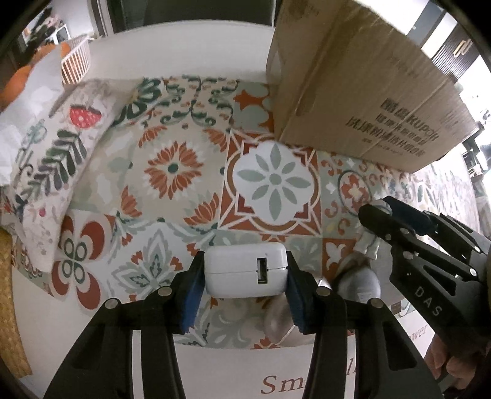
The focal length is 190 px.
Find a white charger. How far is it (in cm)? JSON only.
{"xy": [246, 270], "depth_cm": 8.5}
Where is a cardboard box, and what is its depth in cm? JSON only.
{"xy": [353, 89], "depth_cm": 9.5}
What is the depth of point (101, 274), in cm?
12.3
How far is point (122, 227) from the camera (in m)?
0.14
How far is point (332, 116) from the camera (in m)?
0.13
